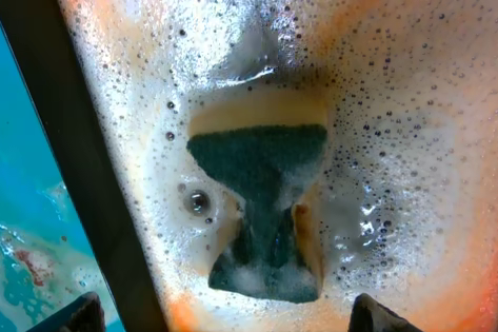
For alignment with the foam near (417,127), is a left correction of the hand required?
no
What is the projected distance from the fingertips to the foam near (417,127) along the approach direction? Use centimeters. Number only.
5.8
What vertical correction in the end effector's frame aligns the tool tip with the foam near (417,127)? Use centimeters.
up by 3.8
